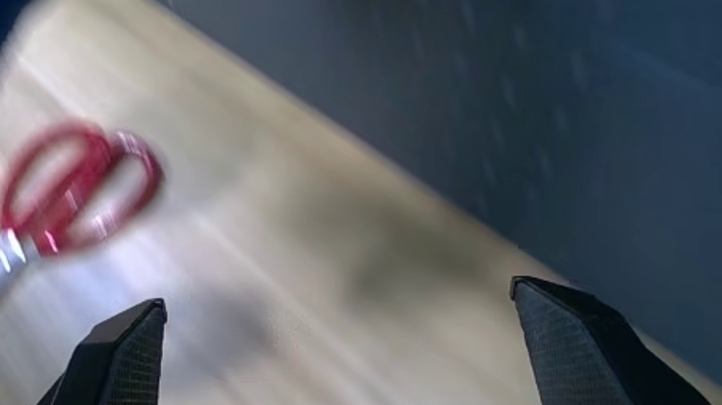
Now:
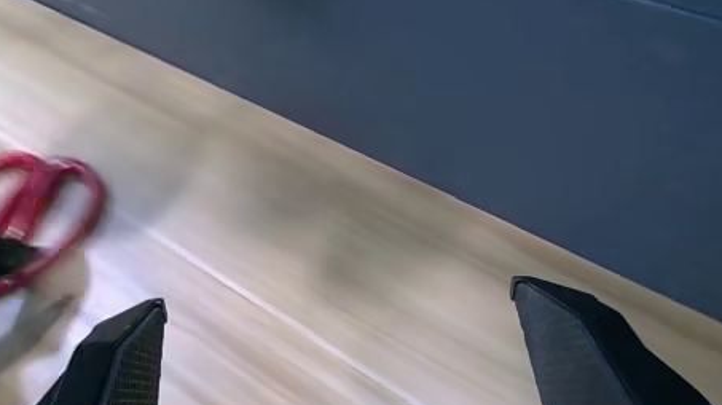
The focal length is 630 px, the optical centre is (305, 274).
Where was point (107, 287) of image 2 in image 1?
[151, 266]
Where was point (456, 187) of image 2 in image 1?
[493, 219]
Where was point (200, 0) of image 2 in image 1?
[274, 5]
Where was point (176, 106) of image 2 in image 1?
[237, 98]
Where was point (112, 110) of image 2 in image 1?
[176, 94]
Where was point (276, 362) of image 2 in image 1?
[298, 361]
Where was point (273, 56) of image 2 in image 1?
[337, 68]
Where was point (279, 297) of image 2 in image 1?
[309, 299]
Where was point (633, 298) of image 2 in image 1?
hidden
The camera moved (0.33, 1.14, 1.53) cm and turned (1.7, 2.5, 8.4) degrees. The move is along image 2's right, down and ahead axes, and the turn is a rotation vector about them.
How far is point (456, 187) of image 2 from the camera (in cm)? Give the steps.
Same point in image 1: (493, 219)
Lens distortion: small
Corrected for the turn = (493, 219) rotated by (-1.7, -2.5, -8.4) degrees = (455, 214)
Shift in y = 214 - 187 = 27 px
Pixels from centre = 214 - 274 = -60 px
Depth = (focal length * move down - pixels from centre * move ahead) / shift = (630 * 1.14 - (-60) * 1.53) / 27 = (718.2 - (-91.8)) / 27 = 810 / 27 = 30.0 cm
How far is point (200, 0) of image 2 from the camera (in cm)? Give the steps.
Same point in image 1: (274, 5)
Lens distortion: small
Corrected for the turn = (274, 5) rotated by (-1.7, -2.5, -8.4) degrees = (210, 35)
Shift in y = 35 - 0 = 35 px
Pixels from centre = 35 - 274 = -239 px
Depth = (focal length * move down - pixels from centre * move ahead) / shift = (630 * 1.14 - (-239) * 1.53) / 35 = (718.2 - (-365.67)) / 35 = 1083.87 / 35 = 31.0 cm
